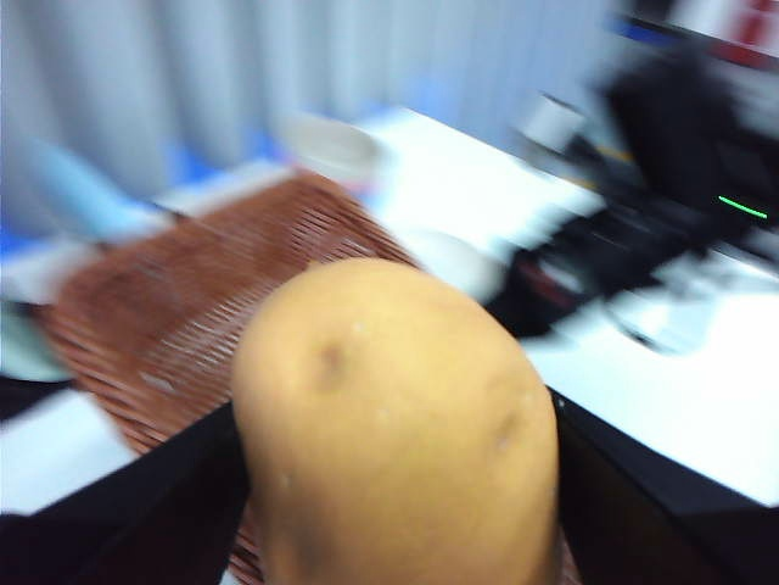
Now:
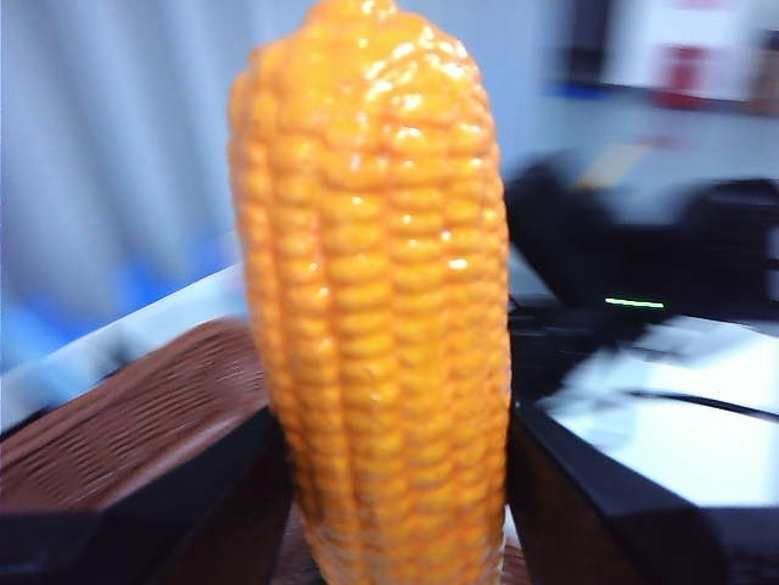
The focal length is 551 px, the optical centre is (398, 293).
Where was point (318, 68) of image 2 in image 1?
out of view
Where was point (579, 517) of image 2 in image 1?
on the gripper
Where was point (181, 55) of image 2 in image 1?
out of view
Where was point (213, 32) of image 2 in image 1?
out of view
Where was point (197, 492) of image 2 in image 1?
on the gripper
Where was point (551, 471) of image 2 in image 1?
on the gripper
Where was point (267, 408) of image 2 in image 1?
on the gripper
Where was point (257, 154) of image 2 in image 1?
out of view
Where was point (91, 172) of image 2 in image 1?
[160, 36]
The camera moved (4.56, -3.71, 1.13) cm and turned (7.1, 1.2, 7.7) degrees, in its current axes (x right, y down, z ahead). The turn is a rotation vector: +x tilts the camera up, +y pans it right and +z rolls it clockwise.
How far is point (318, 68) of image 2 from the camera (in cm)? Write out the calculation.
Same point in image 1: out of view, so can't triangulate
Estimated depth ≈ 8.5 cm
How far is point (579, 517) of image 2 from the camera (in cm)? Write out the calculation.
Same point in image 1: it moves with the camera, so can't triangulate
Estimated depth ≈ 9.2 cm
